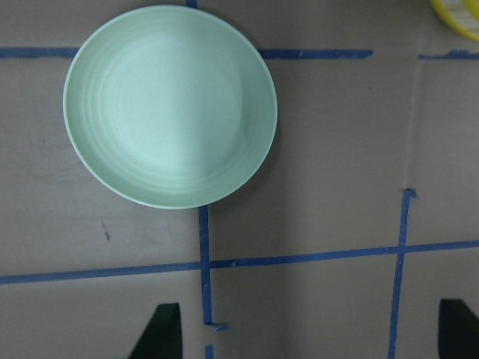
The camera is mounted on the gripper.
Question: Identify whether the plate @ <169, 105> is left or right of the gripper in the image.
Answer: left

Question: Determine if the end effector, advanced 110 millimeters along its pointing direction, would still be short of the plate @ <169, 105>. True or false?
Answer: true

